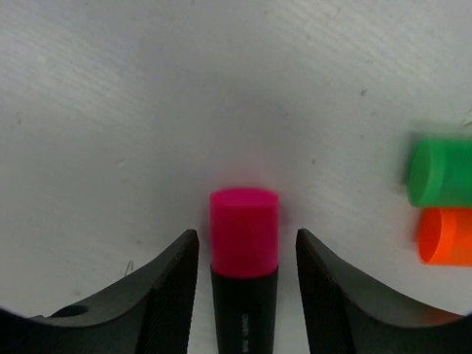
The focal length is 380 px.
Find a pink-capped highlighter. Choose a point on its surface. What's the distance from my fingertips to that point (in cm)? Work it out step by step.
Where the fingertips would meet: at (247, 229), depth ≈ 14.9 cm
Pink-capped highlighter: at (244, 213), depth ≈ 14.0 cm
Forward = object depth - fingertip depth = 14.0 - 14.9 = -0.9 cm
Right of the fingertips ≈ -0.1 cm
Down from the fingertips ≈ -0.7 cm
Total distance = √(forward² + right² + down²) = √((-0.9)² + (-0.1)² + (-0.7)²) = 1.1 cm
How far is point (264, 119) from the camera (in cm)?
14.0
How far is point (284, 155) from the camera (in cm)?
14.6
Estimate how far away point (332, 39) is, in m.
0.130
